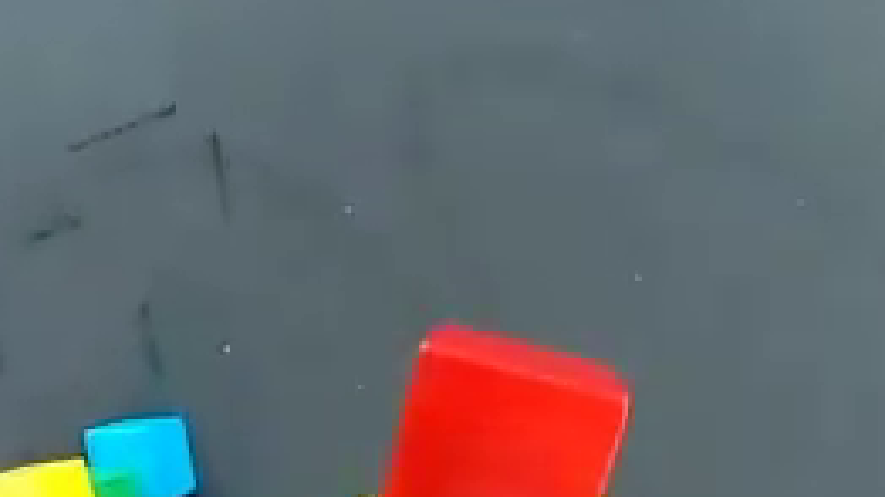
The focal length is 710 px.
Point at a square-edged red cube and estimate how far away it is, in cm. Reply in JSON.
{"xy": [508, 434], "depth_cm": 9.5}
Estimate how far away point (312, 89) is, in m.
0.271
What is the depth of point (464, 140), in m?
0.264
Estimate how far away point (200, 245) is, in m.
0.267
